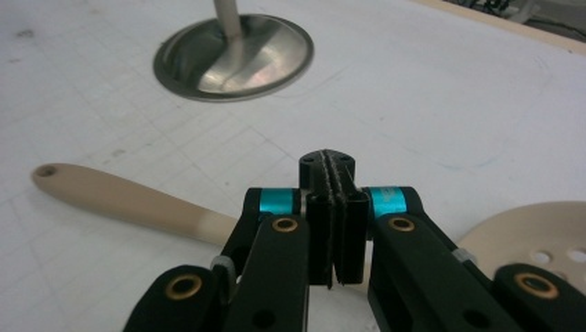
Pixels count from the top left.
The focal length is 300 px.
The camera sees point (462, 184) at a depth of 18.0 cm.
The range from the camera to the spoon at (125, 198) is 16.8 cm.
Point (53, 215) lies at roughly 17.4 cm from the camera.
The camera is separated from point (51, 76) by 26.6 cm.
As for point (400, 38) and point (98, 100), the farther away is point (400, 38).
Between point (53, 141) and point (137, 22), the greater distance from the camera belongs to point (137, 22).
